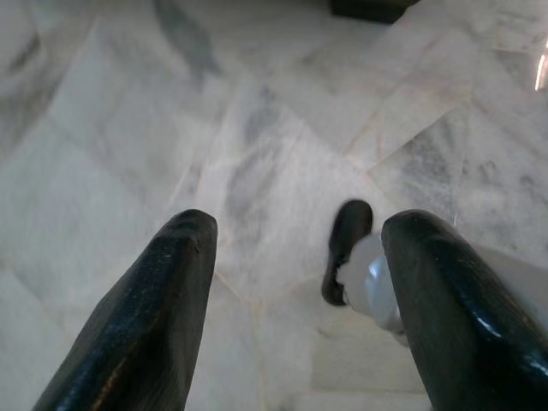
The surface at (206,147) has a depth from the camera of 67.3 centimeters.
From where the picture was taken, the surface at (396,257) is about 9.4 centimeters away.
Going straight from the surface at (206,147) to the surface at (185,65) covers 17.5 centimeters.
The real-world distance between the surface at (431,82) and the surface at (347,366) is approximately 55.8 centimeters.
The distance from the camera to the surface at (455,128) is 65.2 centimeters.
